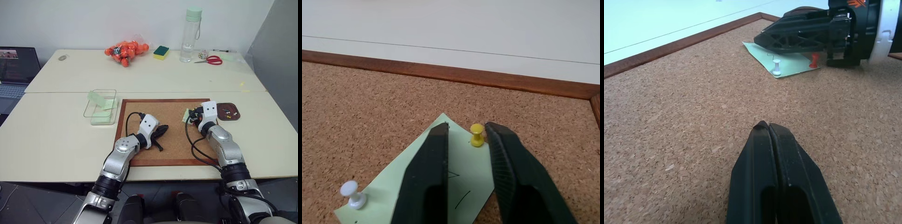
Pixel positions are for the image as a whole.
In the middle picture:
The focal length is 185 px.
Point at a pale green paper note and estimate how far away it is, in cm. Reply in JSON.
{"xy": [465, 175], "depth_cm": 9.2}
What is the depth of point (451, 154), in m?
0.101
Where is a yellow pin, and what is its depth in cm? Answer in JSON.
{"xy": [477, 134], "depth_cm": 9.9}
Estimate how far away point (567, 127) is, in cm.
11.1
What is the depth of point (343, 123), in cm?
12.2
